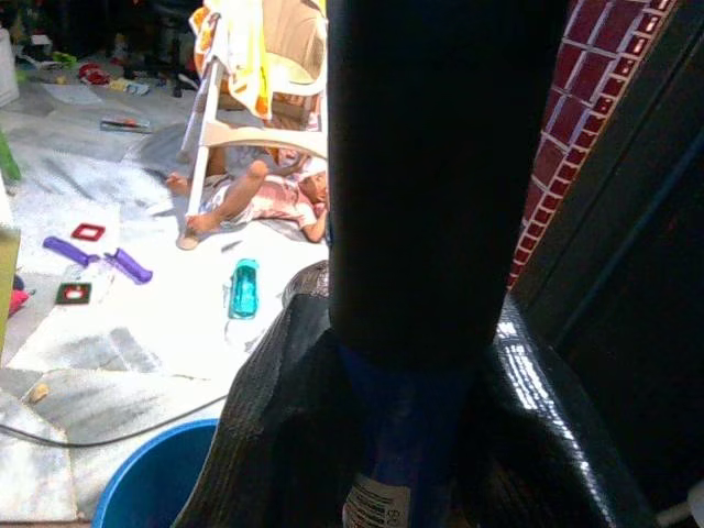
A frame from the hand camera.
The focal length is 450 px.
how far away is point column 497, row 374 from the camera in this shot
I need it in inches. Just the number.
2.4
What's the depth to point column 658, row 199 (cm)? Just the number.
49.4
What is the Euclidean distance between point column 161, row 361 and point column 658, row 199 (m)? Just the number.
0.982
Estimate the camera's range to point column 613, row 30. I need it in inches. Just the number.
16.9
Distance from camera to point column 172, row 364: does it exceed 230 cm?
No.
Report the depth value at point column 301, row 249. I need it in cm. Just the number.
151.6
